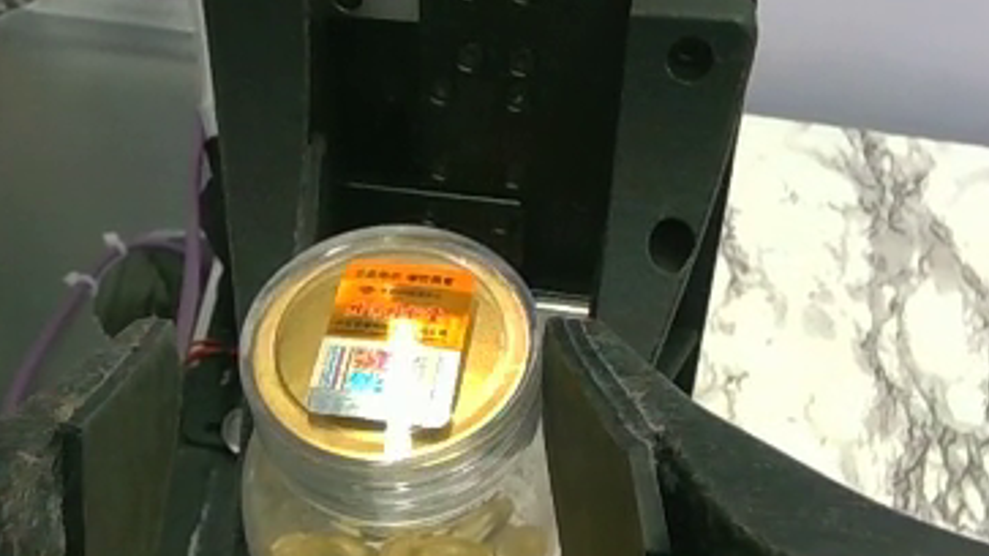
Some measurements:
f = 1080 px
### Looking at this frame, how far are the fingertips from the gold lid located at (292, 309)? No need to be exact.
1 centimetre

